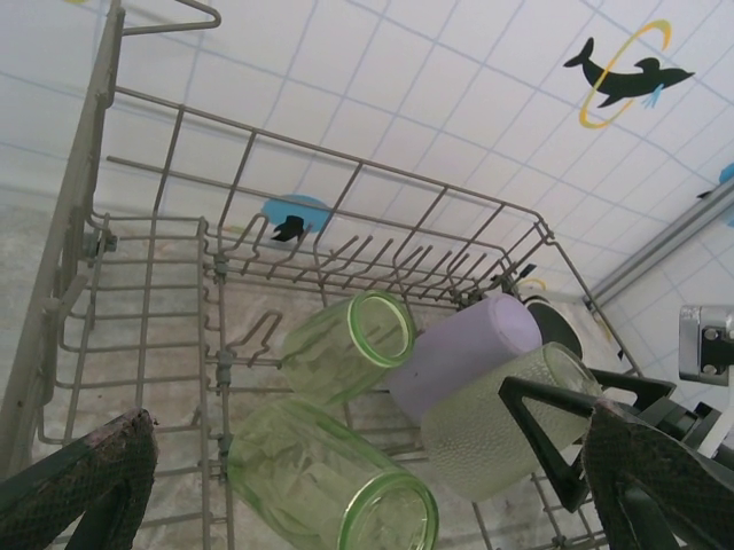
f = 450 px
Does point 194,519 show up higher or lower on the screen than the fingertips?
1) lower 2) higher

1

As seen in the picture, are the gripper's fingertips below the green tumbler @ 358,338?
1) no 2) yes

2

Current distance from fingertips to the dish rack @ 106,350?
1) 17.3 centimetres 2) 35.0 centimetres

2

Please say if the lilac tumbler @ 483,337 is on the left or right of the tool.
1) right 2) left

1

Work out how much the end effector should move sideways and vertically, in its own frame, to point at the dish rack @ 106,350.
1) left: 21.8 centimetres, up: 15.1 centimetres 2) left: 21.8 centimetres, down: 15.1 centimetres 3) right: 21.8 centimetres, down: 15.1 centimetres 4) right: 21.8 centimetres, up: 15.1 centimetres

2

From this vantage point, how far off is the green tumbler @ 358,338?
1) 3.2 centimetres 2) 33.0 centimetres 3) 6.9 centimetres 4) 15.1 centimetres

2

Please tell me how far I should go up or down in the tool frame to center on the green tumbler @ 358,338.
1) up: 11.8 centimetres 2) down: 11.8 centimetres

2

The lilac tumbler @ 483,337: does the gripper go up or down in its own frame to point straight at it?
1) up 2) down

2

